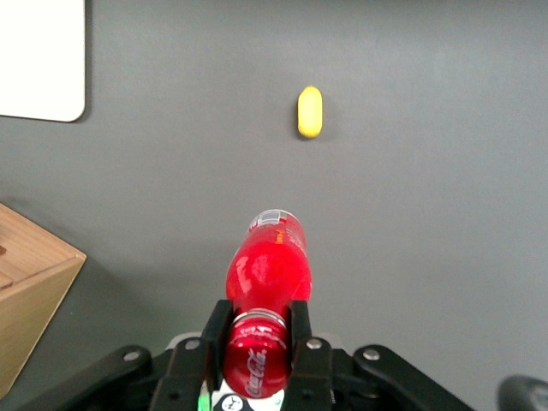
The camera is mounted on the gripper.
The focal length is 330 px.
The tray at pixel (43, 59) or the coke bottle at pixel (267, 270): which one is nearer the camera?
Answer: the coke bottle
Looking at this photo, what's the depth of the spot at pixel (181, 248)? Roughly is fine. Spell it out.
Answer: sixty-six centimetres
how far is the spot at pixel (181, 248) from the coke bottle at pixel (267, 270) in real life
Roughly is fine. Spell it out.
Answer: fifty-three centimetres
